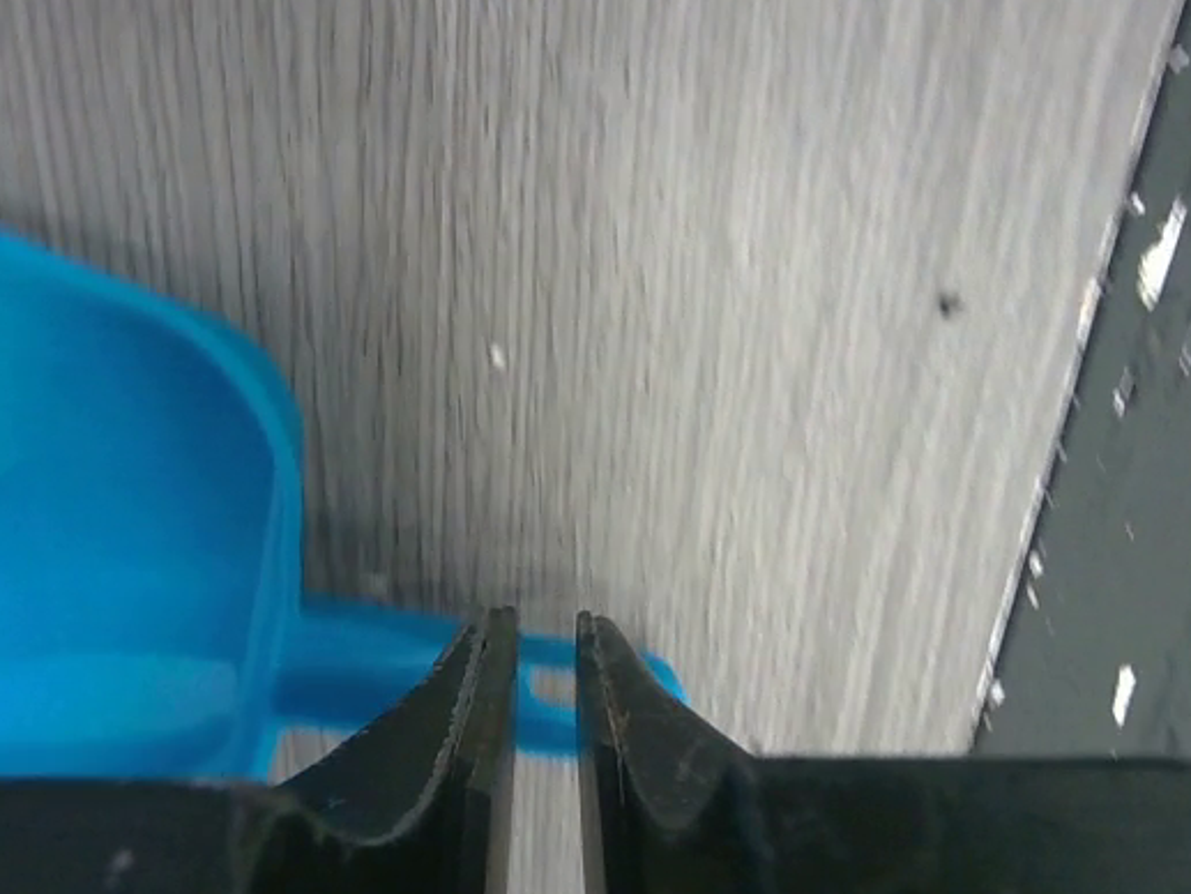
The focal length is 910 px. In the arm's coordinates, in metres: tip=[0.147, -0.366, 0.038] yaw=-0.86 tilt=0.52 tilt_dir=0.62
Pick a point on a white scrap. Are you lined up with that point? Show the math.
White scrap: pixel (1157, 259)
Where the gripper would land: (538, 569)
Gap right in the picture ≈ 0.110 m
Gap up in the picture ≈ 0.057 m
Picture right, in the arm's axes = (cos(yaw), sin(yaw)) = (cos(-0.86), sin(-0.86)) = (0.652, -0.758)
Picture up, in the arm's axes = (-sin(yaw), cos(yaw)) = (0.758, 0.652)
Move = gap right × picture right + gap up × picture up = 0.110 × (0.652, -0.758) + 0.057 × (0.758, 0.652) = (0.115, -0.046) m
Goal = tip + move = (0.147, -0.366) + (0.115, -0.046) = (0.262, -0.412) m
Distance to move = √(0.115² + (-0.046)²) = 0.124 m
Lined up (within 0.02 m)? 0.124 ≥ 0.02, so no
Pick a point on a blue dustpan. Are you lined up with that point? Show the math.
Blue dustpan: pixel (63, 455)
Where the gripper would land: (538, 569)
Gap right in the picture ≈ -0.081 m
Gap up in the picture ≈ 0.026 m
Picture right, in the arm's axes = (cos(yaw), sin(yaw)) = (cos(-0.86), sin(-0.86)) = (0.652, -0.758)
Picture up, in the arm's axes = (-sin(yaw), cos(yaw)) = (0.758, 0.652)
Move = gap right × picture right + gap up × picture up = -0.081 × (0.652, -0.758) + 0.026 × (0.758, 0.652) = (-0.033, 0.078) m
Goal = tip + move = (0.147, -0.366) + (-0.033, 0.078) = (0.114, -0.288) m
Distance to move = √((-0.033)² + 0.078²) = 0.085 m
Lined up (within 0.02 m)? 0.085 ≥ 0.02, so no
